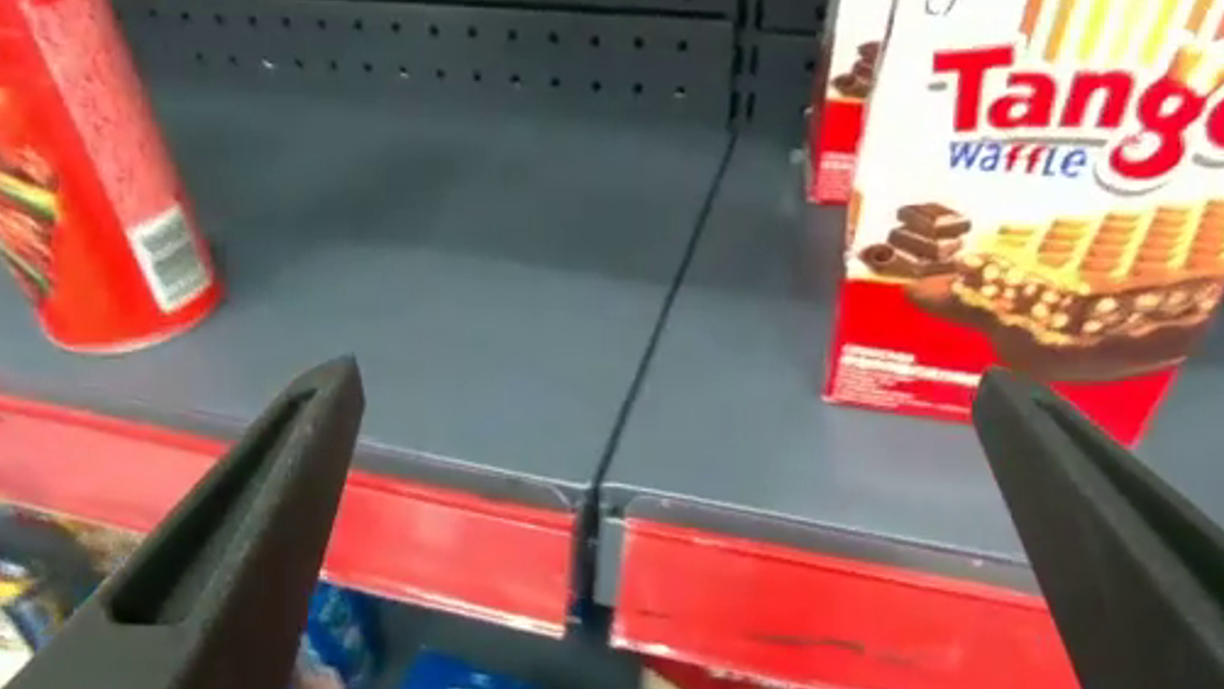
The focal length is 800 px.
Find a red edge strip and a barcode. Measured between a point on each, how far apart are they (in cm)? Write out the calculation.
Red edge strip: at (841, 626), depth: about 23.0 cm
Barcode: at (162, 238), depth: about 29.8 cm
Offset across the image: about 26.7 cm
Depth offset = 29.8 - 23.0 = 6.8 cm
Straight-line distance = sqrt(offset across the image^2 + depth offset^2) = sqrt(26.7^2 + 6.8^2) = 27.6 cm
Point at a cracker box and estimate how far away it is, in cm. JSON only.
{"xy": [1117, 94], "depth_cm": 19.3}
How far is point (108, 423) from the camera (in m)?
0.284
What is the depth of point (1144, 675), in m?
0.083
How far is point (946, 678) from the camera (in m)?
0.226
